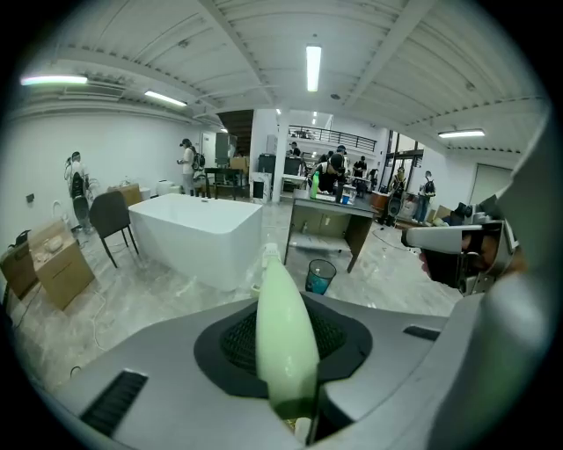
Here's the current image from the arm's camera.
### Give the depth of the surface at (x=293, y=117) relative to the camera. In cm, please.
Approximately 655.9 centimeters.

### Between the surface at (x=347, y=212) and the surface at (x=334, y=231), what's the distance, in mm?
Approximately 606 millimeters.

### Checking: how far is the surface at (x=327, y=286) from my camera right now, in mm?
Approximately 1023 millimeters.

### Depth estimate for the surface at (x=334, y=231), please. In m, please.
Approximately 1.652 meters.

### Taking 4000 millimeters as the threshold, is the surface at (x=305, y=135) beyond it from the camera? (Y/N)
Y.

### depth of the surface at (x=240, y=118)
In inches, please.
Approximately 139.8 inches.

